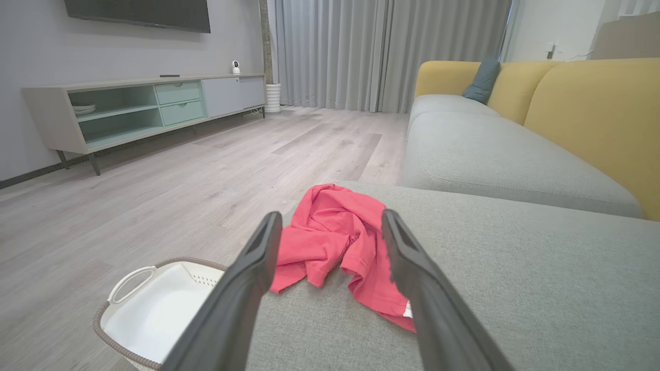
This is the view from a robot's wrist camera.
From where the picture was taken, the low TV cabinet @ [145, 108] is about 1.724 metres away.
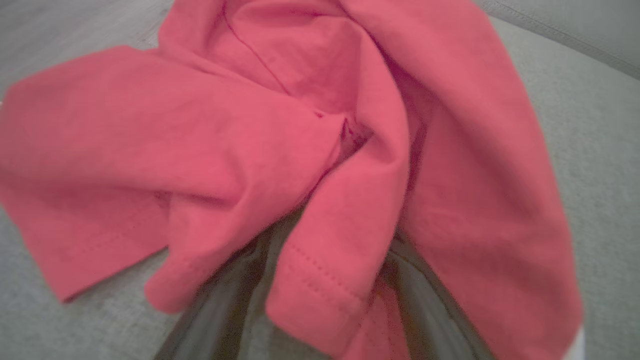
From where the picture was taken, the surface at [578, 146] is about 0.125 metres away.
